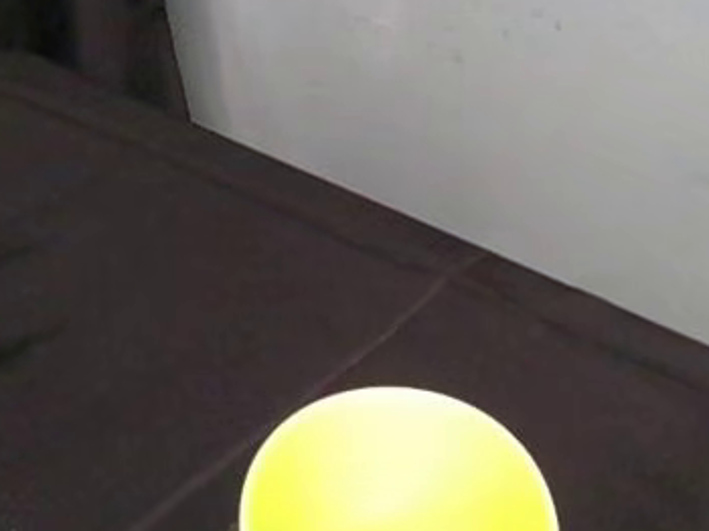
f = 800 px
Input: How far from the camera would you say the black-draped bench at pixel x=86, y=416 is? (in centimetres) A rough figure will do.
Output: Approximately 38 centimetres.
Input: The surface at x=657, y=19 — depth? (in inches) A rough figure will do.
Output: Around 25 inches.
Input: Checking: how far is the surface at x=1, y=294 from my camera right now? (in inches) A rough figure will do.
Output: Roughly 18 inches.
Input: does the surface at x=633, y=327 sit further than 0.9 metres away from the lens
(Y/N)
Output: N
